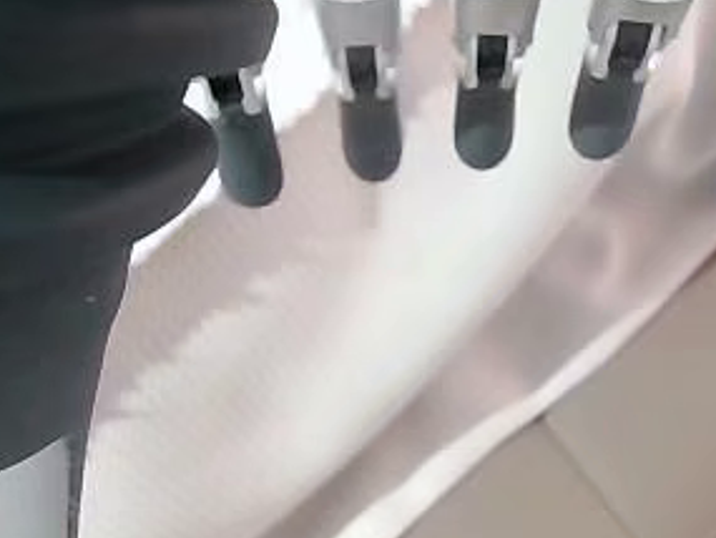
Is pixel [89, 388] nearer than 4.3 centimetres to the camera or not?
Nope

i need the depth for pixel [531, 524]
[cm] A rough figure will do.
Roughly 33 centimetres

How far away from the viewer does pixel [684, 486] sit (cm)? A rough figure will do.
Roughly 33 centimetres

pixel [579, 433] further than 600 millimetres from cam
Nope

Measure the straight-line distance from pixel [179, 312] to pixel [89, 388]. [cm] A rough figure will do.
Roughly 16 centimetres

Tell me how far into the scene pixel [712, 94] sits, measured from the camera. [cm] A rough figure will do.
Roughly 31 centimetres

